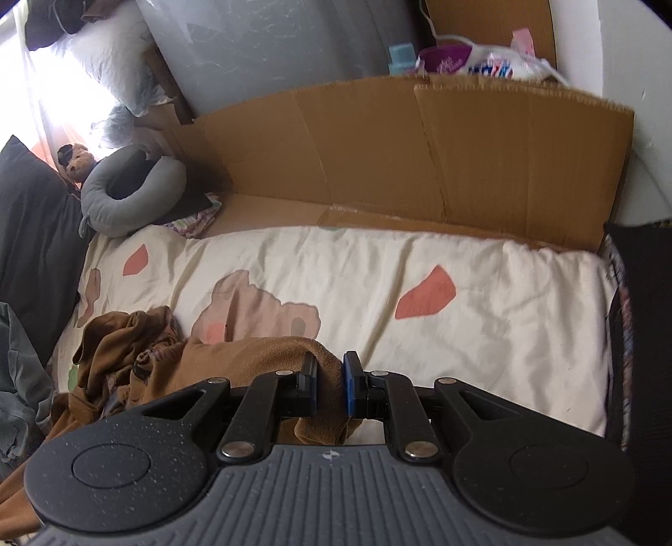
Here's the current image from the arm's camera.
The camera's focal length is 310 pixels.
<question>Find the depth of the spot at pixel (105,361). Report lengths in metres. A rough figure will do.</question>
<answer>About 0.29 m from the camera.</answer>
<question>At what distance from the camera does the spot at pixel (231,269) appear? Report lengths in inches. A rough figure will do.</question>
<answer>Maybe 19 in.</answer>
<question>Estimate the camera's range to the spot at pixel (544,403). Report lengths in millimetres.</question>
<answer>Maybe 224 mm.</answer>
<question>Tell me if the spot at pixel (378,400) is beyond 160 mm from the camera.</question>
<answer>nope</answer>
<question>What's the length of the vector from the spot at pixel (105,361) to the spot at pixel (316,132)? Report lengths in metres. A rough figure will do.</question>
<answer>They're about 0.44 m apart.</answer>
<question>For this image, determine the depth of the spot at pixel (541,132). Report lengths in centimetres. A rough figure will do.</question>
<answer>23 cm.</answer>
